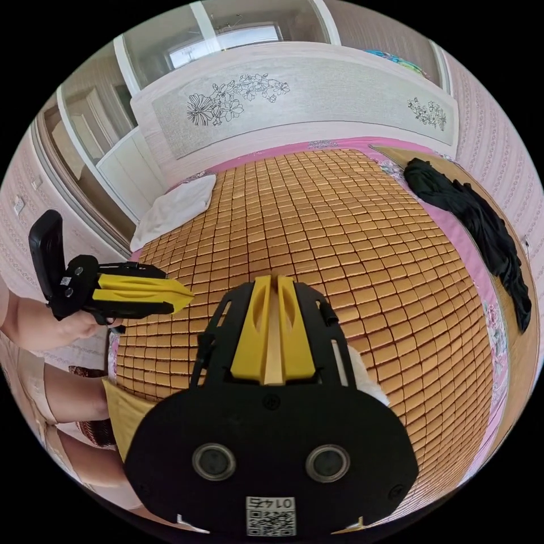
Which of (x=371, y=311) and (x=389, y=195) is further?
(x=389, y=195)

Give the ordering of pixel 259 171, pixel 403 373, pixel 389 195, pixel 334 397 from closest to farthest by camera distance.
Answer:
pixel 334 397, pixel 403 373, pixel 389 195, pixel 259 171

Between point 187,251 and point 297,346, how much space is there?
0.381 meters

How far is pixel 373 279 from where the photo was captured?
0.240 m

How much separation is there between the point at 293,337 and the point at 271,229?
299 mm

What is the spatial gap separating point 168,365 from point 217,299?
15.8 centimetres

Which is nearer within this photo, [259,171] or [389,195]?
[389,195]

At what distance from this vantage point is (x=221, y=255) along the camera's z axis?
32.8 cm

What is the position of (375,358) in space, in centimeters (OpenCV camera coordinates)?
(14.6, 11.4, 18.3)

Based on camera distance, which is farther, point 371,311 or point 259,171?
point 259,171

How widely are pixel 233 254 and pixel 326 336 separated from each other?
0.284 metres

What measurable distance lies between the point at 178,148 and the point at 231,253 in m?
0.674

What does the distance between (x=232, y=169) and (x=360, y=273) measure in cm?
61.7

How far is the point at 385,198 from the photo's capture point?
329 millimetres

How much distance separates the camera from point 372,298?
225 mm

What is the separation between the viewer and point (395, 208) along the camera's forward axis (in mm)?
306

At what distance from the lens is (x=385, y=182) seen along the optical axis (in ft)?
1.183

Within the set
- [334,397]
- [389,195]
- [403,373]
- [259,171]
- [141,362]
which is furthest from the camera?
[259,171]

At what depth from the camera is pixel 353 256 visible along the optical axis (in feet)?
0.876

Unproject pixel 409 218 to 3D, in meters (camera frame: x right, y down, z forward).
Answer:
(0.330, -0.144, 0.285)

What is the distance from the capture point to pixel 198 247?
359 millimetres

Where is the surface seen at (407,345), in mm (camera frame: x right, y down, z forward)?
(204, 102, 178)

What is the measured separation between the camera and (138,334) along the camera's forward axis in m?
0.271
